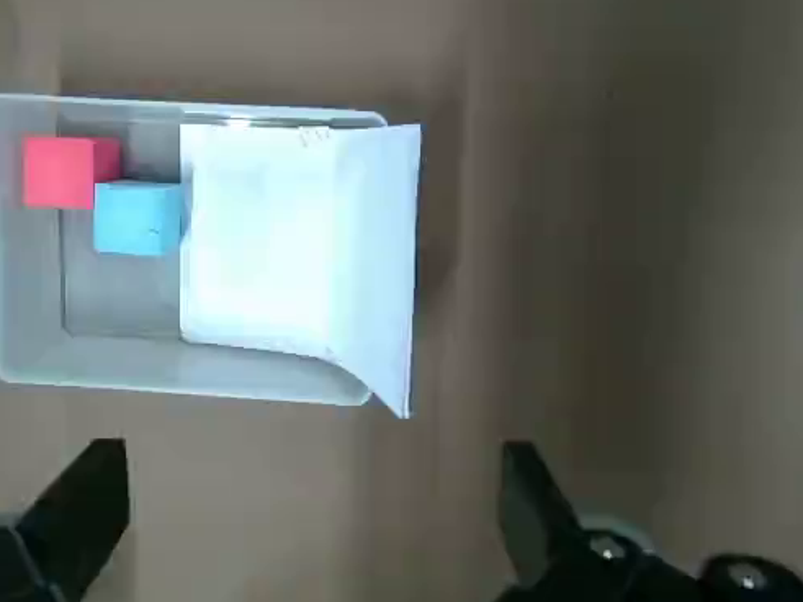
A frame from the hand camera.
planar TCP move to the blue block seen at (136, 211):
0.183 m left, then 0.029 m up.
the blue block seen at (136, 211) offset from the fingertips along pointing direction:
0.393 m.
